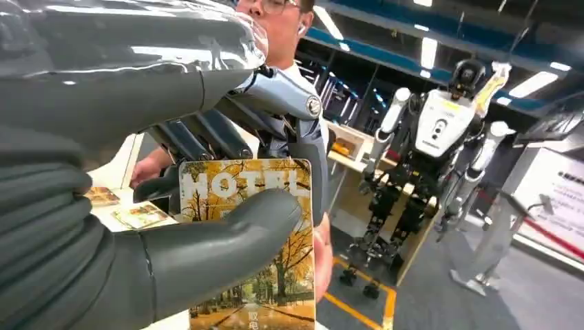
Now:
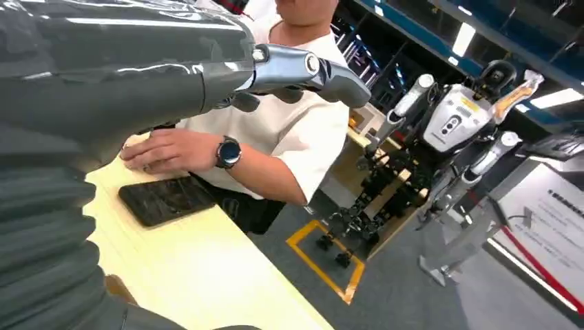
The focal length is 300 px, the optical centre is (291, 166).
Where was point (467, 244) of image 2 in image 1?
[494, 245]
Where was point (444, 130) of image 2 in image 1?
[434, 136]
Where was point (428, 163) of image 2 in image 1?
[428, 172]
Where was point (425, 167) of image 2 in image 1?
[427, 175]
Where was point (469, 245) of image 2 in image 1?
[496, 246]
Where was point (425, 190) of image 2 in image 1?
[434, 199]
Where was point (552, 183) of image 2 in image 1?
[560, 165]
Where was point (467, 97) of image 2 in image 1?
[446, 99]
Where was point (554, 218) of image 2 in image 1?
[574, 199]
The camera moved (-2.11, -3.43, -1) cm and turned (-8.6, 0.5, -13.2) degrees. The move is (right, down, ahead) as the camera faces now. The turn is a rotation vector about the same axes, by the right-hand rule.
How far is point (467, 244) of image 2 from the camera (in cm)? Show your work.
Match in image 1: (494, 245)
Lens distortion: small
With the camera's turn undone = (494, 245) rotated by (8.6, -0.5, 13.2) degrees = (465, 240)
Parallax in y = 240 − 244 = -4 px, too small to triangulate
Estimated depth ≈ 299.4 cm
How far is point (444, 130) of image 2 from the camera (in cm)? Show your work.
Match in image 1: (434, 136)
Lens distortion: small
With the camera's turn undone = (434, 136) rotated by (8.6, -0.5, 13.2) degrees = (442, 124)
Parallax in y = 124 − 130 = -6 px, too small to triangulate
Estimated depth ≈ 171.1 cm
